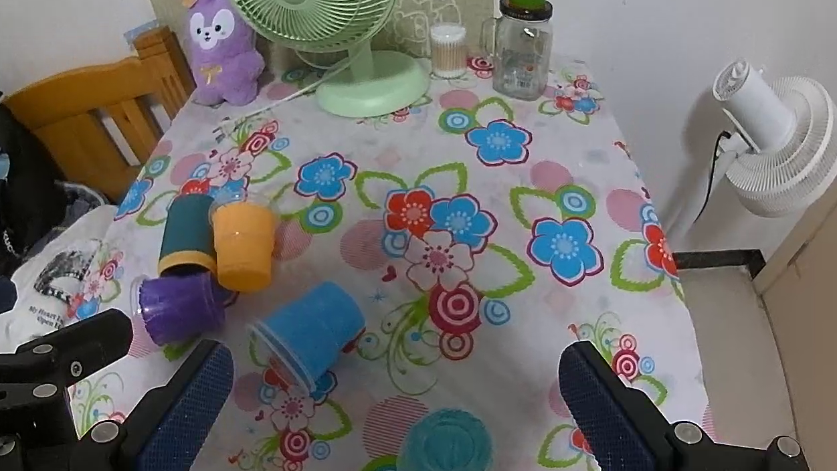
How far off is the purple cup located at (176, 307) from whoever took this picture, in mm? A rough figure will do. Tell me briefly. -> That's 334 millimeters.
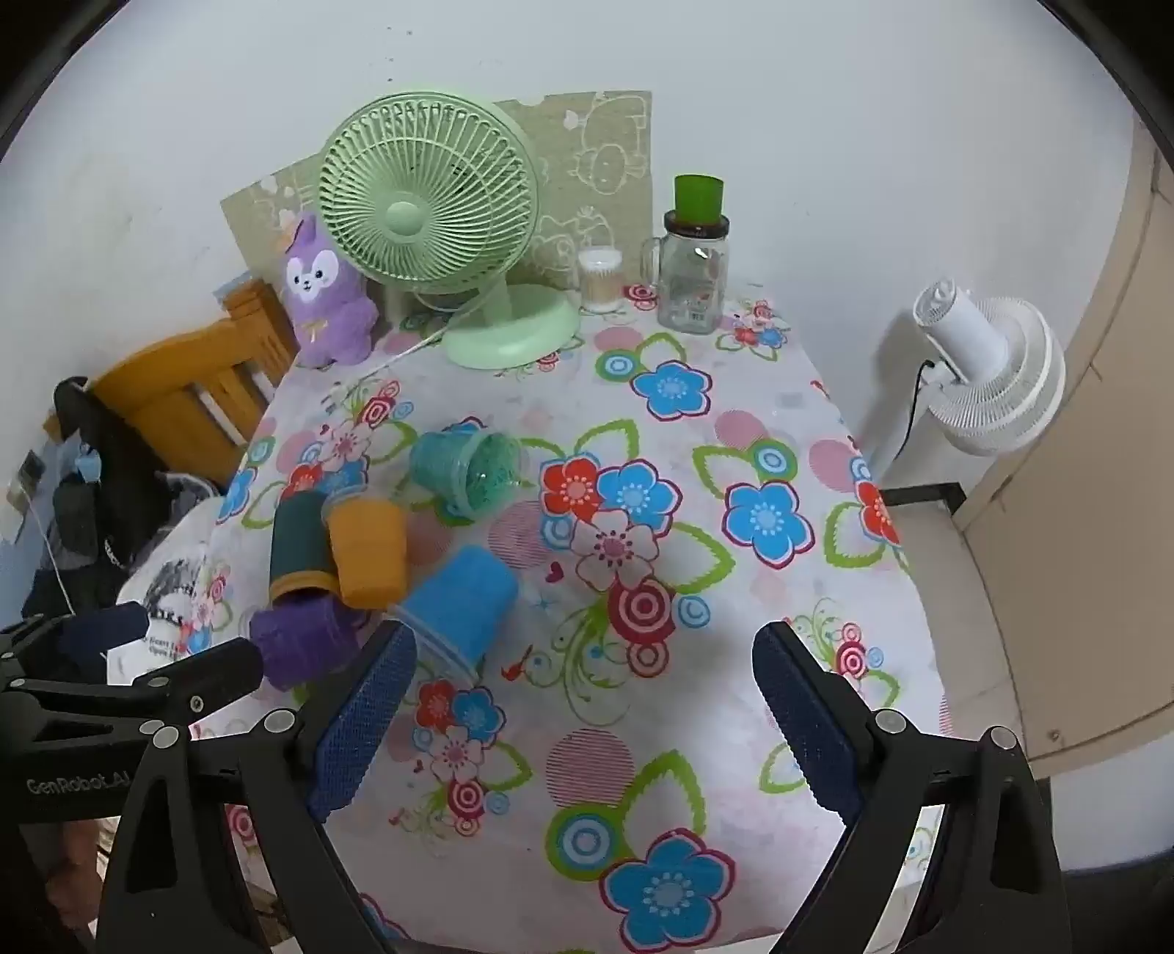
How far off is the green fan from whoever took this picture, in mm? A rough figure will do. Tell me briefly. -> That's 277 millimeters.
